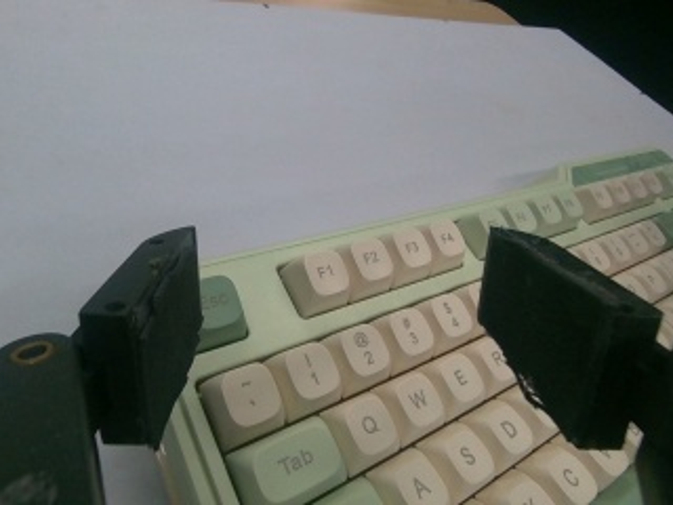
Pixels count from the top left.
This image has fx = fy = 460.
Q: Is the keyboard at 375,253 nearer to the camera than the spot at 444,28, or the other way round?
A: The keyboard at 375,253.
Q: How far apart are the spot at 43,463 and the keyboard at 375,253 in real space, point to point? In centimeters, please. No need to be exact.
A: 12 cm.
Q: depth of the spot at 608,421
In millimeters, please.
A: 75 mm.
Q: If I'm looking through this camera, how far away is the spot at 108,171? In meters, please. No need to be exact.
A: 0.18 m.
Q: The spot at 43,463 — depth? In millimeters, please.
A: 45 mm.
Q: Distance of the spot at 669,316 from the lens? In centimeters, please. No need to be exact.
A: 21 cm.
